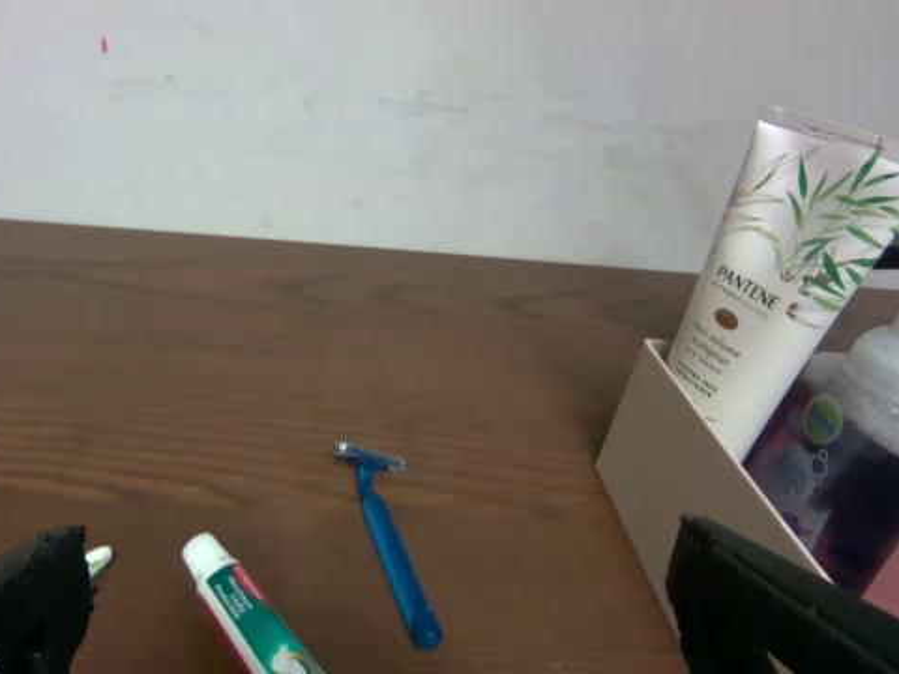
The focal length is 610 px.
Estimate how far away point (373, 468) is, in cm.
35.0
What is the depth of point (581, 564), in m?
0.308
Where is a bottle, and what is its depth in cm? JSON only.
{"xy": [856, 452], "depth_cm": 25.5}
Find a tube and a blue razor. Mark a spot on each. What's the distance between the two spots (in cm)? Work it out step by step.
Tube: at (832, 186), depth ≈ 23.3 cm
Blue razor: at (369, 461), depth ≈ 35.2 cm
Difference across the image ≈ 22.1 cm
Depth difference = 35.2 − 23.3 = 11.9 cm
Distance = √(difference across the image² + depth difference²) = √(22.1² + 11.9²) = 25.1 cm
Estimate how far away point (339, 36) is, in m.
0.519
